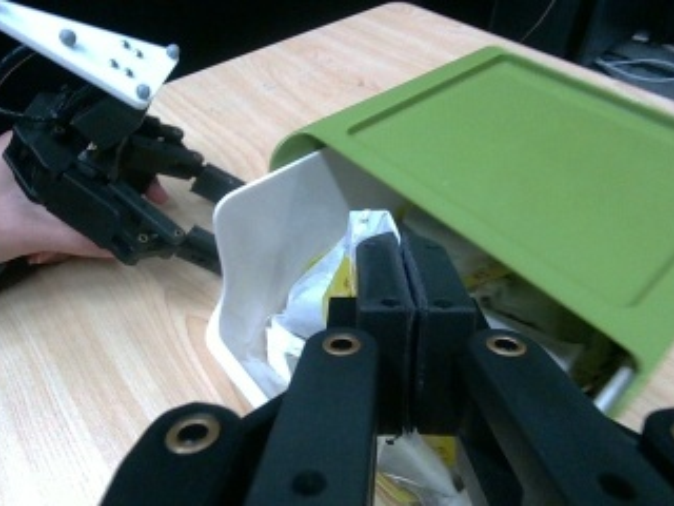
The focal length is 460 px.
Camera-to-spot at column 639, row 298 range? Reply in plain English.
Depth: 4.8 in.

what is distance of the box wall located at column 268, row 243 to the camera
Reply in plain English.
Estimated at 7.8 in.

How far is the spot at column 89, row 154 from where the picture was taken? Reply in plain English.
Its depth is about 9.4 in.

